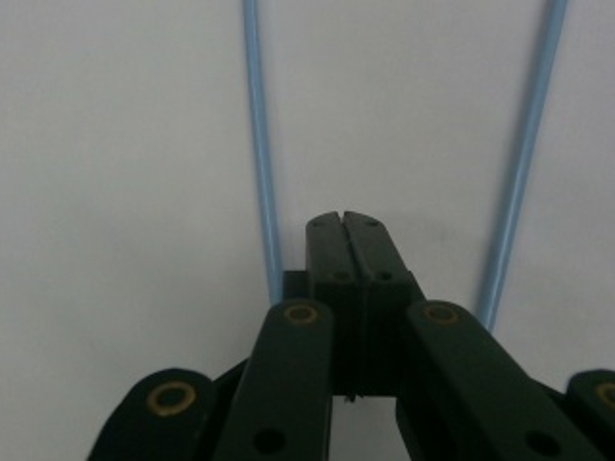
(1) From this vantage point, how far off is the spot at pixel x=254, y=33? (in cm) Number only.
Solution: 14.1
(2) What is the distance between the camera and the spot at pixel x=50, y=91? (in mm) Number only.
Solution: 148
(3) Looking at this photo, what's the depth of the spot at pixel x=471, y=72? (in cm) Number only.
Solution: 12.8
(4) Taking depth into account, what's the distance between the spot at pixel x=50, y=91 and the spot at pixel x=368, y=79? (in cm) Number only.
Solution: 11.3
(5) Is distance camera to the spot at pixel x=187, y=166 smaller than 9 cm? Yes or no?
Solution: no
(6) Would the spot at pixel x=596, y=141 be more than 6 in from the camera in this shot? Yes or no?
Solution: no
